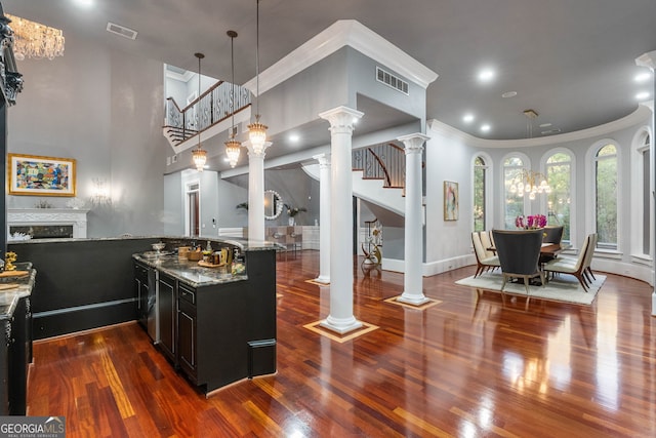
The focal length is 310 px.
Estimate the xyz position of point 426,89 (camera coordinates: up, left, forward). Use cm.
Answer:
(209, -160, 510)

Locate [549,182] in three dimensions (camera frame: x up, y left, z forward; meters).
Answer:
(0.99, -5.94, 8.41)

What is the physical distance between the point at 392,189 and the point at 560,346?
403cm

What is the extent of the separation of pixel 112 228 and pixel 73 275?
14.7 ft

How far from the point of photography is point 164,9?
3051 millimetres

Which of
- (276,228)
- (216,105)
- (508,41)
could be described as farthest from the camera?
(276,228)

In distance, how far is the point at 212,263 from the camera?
3.14 meters

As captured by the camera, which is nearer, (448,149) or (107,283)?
(107,283)

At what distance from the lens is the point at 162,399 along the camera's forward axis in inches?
91.9

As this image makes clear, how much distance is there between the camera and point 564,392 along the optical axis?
8.01 ft

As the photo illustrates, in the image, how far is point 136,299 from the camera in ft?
13.1

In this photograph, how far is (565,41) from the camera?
370cm

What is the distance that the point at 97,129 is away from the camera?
23.5ft

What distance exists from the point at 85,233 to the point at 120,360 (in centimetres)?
548

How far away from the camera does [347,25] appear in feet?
10.8

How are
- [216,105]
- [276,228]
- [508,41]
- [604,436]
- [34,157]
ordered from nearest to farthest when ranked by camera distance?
1. [604,436]
2. [508,41]
3. [34,157]
4. [216,105]
5. [276,228]

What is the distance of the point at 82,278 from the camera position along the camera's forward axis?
376 centimetres

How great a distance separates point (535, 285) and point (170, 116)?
1043cm

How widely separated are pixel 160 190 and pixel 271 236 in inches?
147

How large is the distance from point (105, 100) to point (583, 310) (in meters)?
10.0

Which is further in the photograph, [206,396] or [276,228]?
[276,228]

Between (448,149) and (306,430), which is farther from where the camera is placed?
(448,149)

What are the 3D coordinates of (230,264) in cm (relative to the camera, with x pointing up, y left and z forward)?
(-45, 98, 314)
